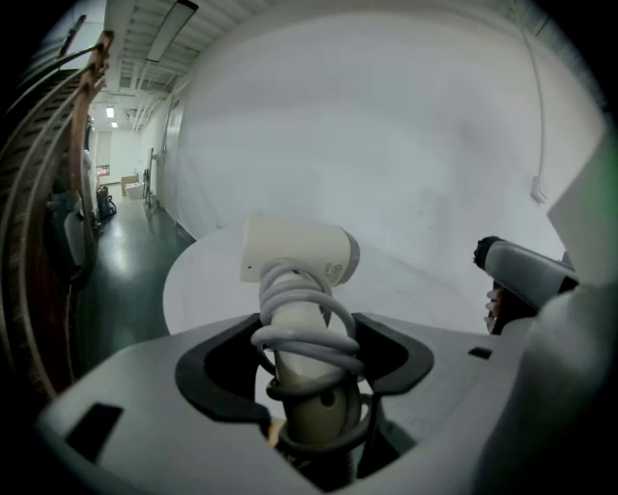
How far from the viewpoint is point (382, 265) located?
0.556m

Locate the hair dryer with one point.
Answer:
(299, 253)

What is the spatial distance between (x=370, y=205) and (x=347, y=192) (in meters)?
0.117

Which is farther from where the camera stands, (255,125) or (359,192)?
(255,125)

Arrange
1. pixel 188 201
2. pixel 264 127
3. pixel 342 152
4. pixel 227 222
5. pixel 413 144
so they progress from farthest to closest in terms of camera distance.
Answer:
pixel 188 201, pixel 227 222, pixel 264 127, pixel 342 152, pixel 413 144

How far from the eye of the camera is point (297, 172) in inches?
27.53

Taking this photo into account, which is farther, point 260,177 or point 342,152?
point 260,177

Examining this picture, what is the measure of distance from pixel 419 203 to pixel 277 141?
771 mm

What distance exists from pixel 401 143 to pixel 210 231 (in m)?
1.523

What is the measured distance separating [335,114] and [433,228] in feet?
2.168

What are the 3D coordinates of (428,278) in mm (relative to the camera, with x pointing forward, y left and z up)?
(508, -514, -147)

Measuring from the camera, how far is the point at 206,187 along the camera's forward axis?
1.116 m

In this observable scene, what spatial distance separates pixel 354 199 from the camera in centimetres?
60.9

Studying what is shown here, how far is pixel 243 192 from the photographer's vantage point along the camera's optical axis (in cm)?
90.9

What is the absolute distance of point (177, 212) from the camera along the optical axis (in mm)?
1585

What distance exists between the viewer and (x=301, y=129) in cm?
62.2

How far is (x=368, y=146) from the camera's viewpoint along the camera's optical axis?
51.8cm

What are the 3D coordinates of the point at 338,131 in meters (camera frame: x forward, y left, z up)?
(0.553, -0.138, 0.511)
